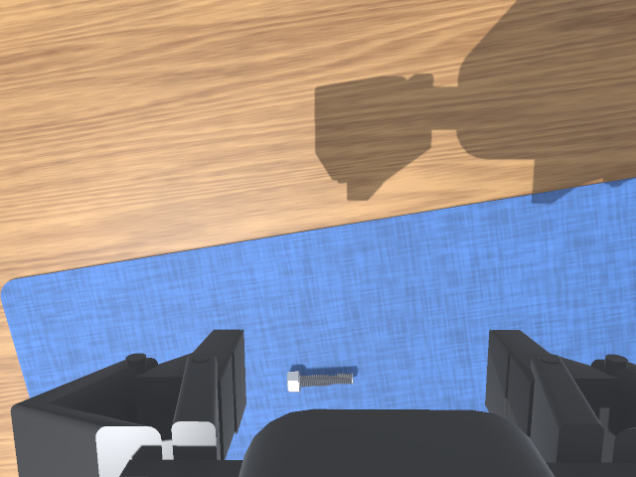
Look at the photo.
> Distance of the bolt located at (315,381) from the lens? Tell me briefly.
26.2 cm or so.
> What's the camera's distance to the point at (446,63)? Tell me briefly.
It's roughly 23.9 cm from the lens.
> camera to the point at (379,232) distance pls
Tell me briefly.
Its depth is about 25.4 cm.
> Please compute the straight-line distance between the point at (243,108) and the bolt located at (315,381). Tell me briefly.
The distance is about 13.3 cm.
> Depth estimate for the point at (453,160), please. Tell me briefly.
Its depth is about 24.7 cm.
